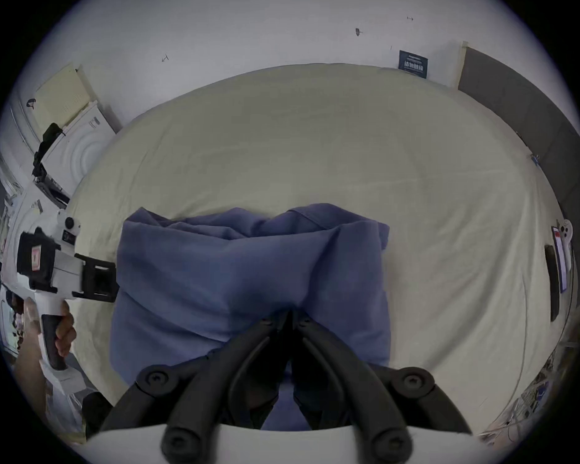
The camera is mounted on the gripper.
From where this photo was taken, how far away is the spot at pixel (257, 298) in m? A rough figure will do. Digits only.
0.12
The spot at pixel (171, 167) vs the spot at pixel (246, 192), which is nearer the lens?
spot at pixel (246, 192)
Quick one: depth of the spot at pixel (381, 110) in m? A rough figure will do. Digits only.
0.24
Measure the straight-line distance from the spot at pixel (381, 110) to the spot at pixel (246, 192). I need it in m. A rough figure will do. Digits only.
0.28
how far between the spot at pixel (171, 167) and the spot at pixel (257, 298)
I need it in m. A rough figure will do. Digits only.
0.25
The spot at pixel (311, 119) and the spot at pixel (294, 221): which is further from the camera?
spot at pixel (311, 119)
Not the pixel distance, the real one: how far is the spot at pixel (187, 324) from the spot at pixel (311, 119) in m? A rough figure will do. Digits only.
0.30
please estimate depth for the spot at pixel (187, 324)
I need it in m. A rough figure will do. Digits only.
0.12
